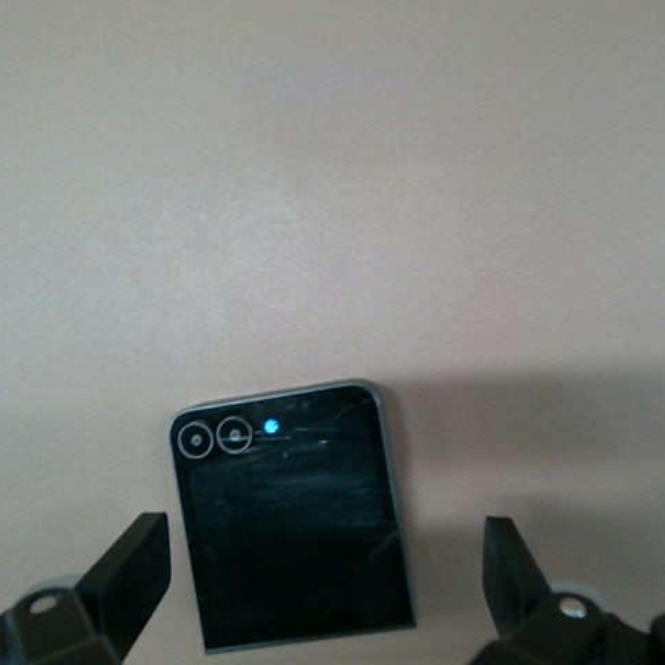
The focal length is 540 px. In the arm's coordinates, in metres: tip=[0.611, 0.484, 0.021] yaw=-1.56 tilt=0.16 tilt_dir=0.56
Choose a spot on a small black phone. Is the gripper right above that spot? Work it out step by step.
Small black phone: at (293, 516)
Spot straight below the gripper: (337, 515)
Error right in the image ≈ -0.015 m
Error up in the image ≈ 0.000 m
Image right, in the arm's axes = (cos(yaw), sin(yaw)) = (cos(-1.56), sin(-1.56)) = (0.011, -1.000)
Image up, in the arm's axes = (-sin(yaw), cos(yaw)) = (1.000, 0.011)
Move = error right × image right + error up × image up = -0.015 × (0.011, -1.000) + 0.000 × (1.000, 0.011) = (0.000, 0.015) m
Target = tip + move = (0.611, 0.484) + (0.000, 0.015) = (0.611, 0.499) m
Length of the move = √(0.000² + 0.015²) = 0.015 m
Lined up (within 0.02 m)? 0.015 < 0.02, so yes
